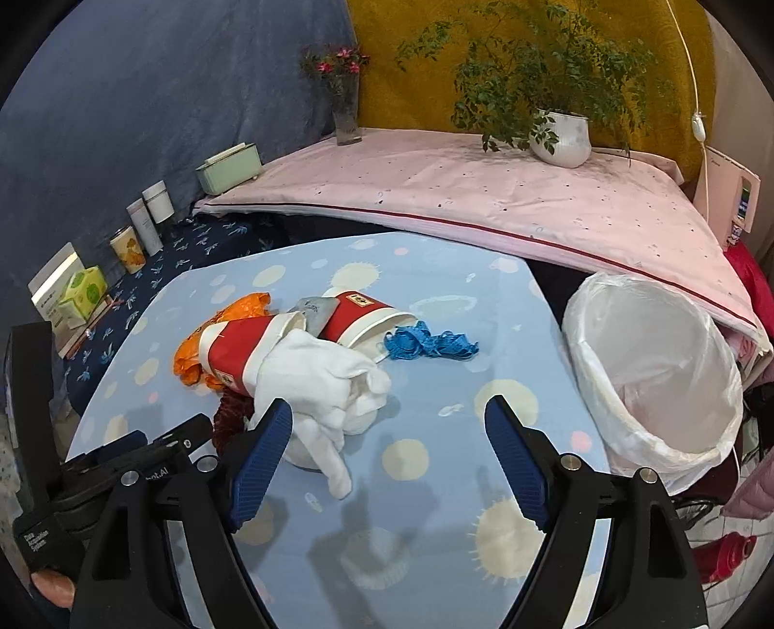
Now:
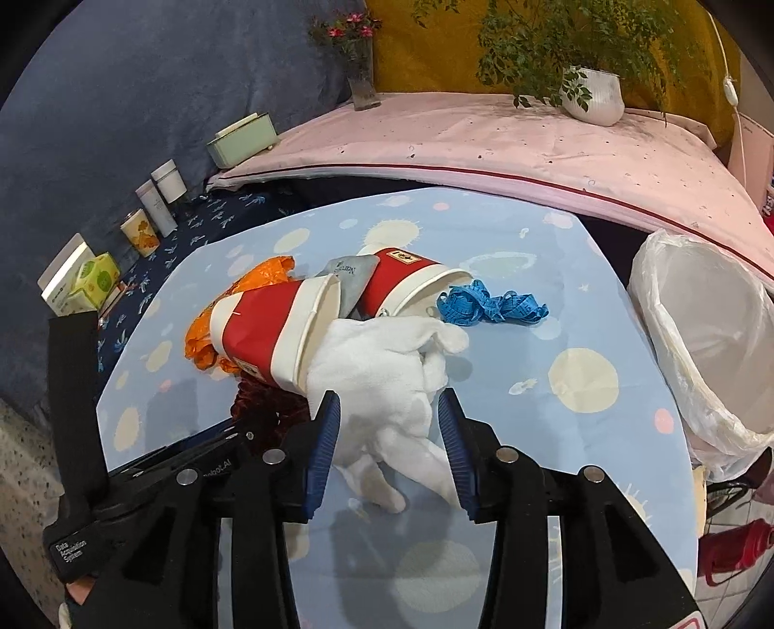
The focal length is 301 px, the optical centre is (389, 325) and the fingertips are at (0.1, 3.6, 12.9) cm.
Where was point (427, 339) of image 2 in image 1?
[358, 373]
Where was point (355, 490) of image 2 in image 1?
[311, 485]
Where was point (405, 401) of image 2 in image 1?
[335, 421]
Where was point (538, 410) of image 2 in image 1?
[462, 430]
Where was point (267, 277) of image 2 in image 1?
[247, 310]
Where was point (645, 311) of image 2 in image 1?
[571, 347]
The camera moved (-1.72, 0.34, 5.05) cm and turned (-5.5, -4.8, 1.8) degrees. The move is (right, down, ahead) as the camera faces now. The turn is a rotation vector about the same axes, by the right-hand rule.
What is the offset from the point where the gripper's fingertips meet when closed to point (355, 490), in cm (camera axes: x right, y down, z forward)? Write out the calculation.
Same point in image 1: (311, 485)
Lens distortion: too large to triangulate
Depth by eye ≈ 15.4 cm
Right of the camera ≈ -2.0 cm
Down from the camera ≈ 9.5 cm
From the fingertips = (right, down, depth) - fingertips = (-2.0, 9.5, 15.4) - (0.1, 3.6, 12.9) = (-2.1, 5.9, 2.5) cm
If I closed now, would that point be between the fingertips? no
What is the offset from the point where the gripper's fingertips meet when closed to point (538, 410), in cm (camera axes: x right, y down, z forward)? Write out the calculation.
Same point in image 1: (462, 430)
Lens distortion: too large to triangulate
Depth by eye ≈ 16.8 cm
Right of the camera ≈ 9.5 cm
Down from the camera ≈ 5.4 cm
From the fingertips = (right, down, depth) - fingertips = (9.5, 5.4, 16.8) - (0.1, 3.6, 12.9) = (9.4, 1.8, 3.9) cm
If I closed now, would that point be between the fingertips? no
